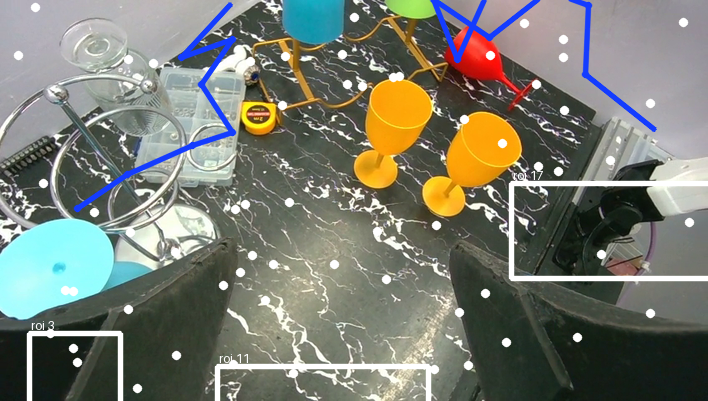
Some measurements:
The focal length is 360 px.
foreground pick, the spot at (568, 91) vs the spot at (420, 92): The spot at (420, 92).
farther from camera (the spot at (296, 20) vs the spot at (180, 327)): The spot at (296, 20).
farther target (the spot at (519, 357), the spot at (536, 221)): The spot at (536, 221).
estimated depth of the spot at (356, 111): 663 mm.
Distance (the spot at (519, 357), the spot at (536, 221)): 597 mm.
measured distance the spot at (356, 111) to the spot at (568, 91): 475 mm.
